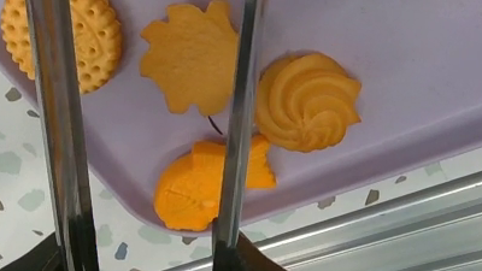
Q: Point to a round cookie.
A: 92,33
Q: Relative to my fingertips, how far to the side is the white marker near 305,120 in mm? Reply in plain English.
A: I don't see a white marker.
Q: left or right to line up w/ the swirl cookie near 310,100? Reply in plain English.
A: For the swirl cookie near 310,100, it's right.
